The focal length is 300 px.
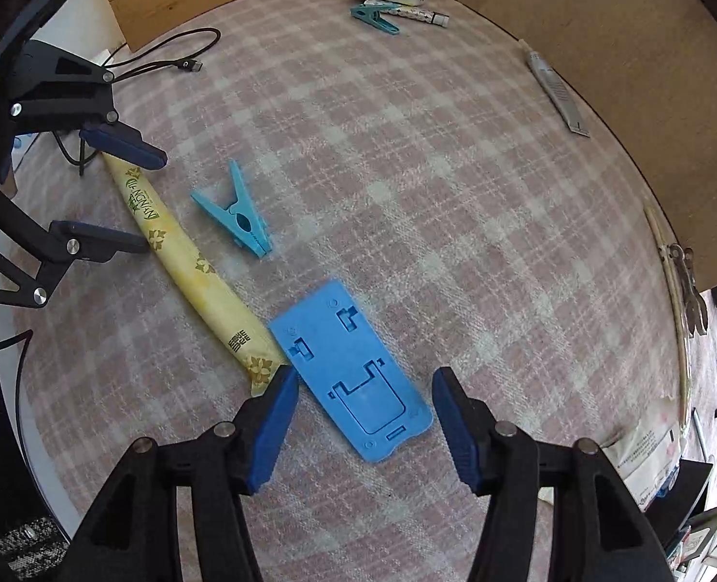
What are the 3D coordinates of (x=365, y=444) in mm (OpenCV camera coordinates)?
(3, 63, 111)

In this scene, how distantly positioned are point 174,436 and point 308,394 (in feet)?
0.243

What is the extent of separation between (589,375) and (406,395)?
4.34 inches

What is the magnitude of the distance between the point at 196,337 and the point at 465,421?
116 mm

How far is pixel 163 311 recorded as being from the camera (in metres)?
0.123

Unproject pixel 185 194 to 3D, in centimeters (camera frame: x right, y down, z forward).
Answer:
(-9.5, -5.3, 13.7)

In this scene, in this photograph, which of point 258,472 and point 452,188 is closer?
point 258,472

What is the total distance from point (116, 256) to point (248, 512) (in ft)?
0.506

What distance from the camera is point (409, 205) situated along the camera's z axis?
5.46 inches

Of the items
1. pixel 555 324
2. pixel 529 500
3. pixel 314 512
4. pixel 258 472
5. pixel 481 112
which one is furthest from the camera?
pixel 481 112

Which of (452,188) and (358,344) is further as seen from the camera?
(452,188)

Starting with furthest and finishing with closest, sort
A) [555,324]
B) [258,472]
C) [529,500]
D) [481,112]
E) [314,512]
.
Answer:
[481,112] → [555,324] → [314,512] → [258,472] → [529,500]

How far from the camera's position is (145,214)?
0.121 meters

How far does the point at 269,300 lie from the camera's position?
0.416 ft

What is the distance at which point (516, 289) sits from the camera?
13.2 centimetres

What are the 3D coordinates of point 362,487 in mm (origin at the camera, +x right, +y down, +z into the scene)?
(1, 87, 111)

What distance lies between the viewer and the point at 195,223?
0.133 meters

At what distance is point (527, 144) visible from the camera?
0.502 ft

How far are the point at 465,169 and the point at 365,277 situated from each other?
83 millimetres

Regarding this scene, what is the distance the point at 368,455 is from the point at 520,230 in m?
0.133

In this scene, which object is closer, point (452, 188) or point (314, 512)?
point (314, 512)

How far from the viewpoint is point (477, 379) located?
0.402 ft

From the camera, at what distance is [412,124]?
0.495 ft
